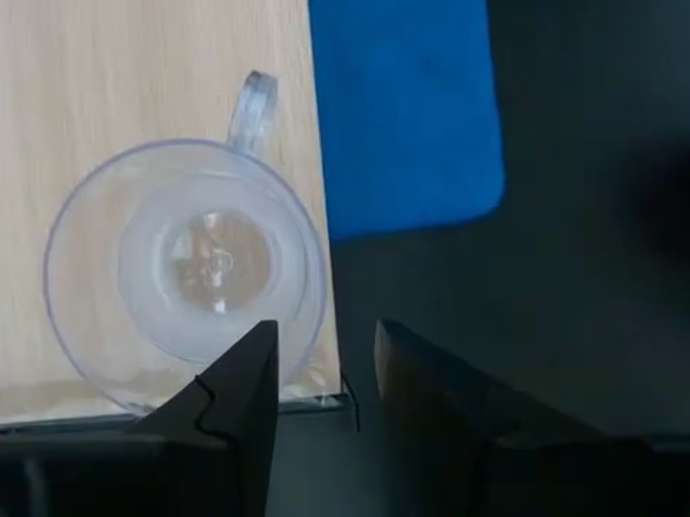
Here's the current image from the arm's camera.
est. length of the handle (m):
0.032
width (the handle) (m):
0.015
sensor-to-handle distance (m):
0.188
